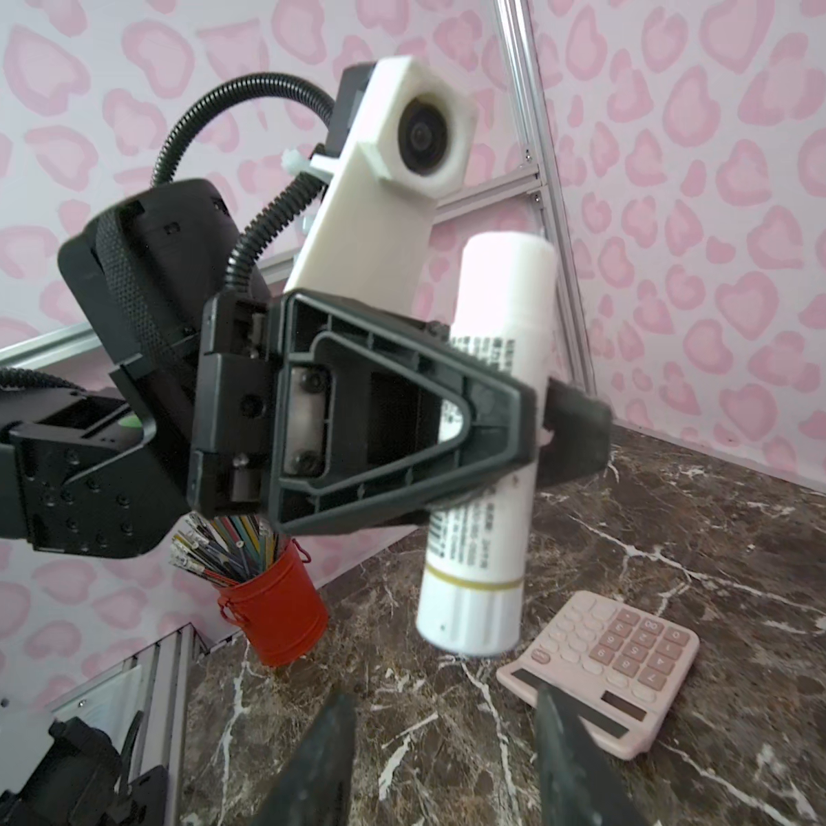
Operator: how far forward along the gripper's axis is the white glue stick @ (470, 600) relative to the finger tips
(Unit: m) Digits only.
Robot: 0.015
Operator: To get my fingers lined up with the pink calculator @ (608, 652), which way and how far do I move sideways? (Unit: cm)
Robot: 14.7 right
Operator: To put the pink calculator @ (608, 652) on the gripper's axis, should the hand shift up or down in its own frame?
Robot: down
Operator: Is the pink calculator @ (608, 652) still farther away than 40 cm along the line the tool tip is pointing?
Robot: no
